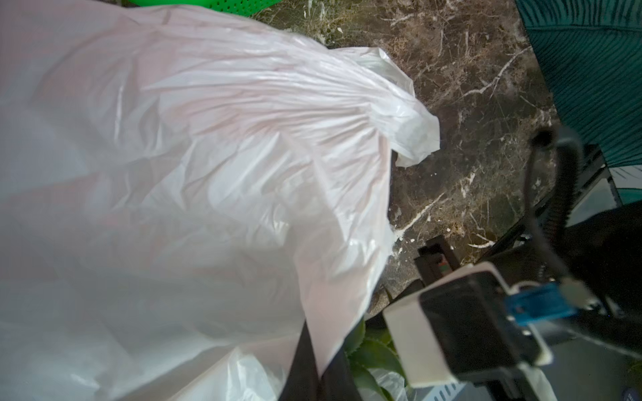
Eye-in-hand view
If I'm looking through this camera, how far away is the spot at (440, 203)? Roughly is fine. Reply in plain English.
Its depth is about 343 mm.

Give the depth of the spot at (409, 247) relative to the camera. Roughly is fine. Reply in plain English.
Estimated at 323 mm.

depth of the spot at (409, 68)
Roughly is fine. Reply in plain English.
Looks like 336 mm.

Estimate depth: the spot at (459, 143). Roughly is fine. Reply in plain English.
Around 359 mm.

Depth of the spot at (482, 205) from the viewer? Roughly is fine. Reply in plain English.
367 mm.

